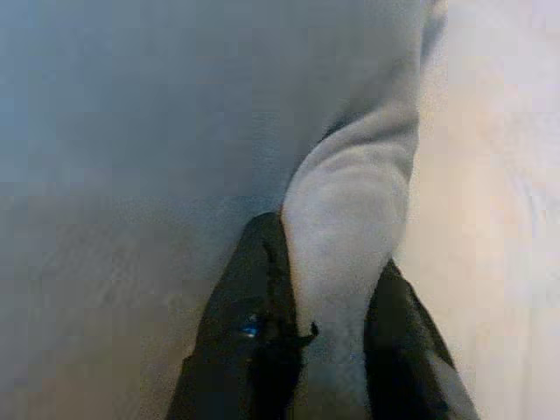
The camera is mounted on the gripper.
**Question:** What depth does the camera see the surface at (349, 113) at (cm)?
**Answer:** About 10.8 cm

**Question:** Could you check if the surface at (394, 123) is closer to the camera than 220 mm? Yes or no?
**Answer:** Yes

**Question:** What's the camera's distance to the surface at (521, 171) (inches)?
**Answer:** About 7.5 in

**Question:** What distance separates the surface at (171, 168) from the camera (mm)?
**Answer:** About 89 mm

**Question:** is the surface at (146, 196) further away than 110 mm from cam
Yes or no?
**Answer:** No

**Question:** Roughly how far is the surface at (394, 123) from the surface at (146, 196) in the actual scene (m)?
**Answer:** About 0.075 m

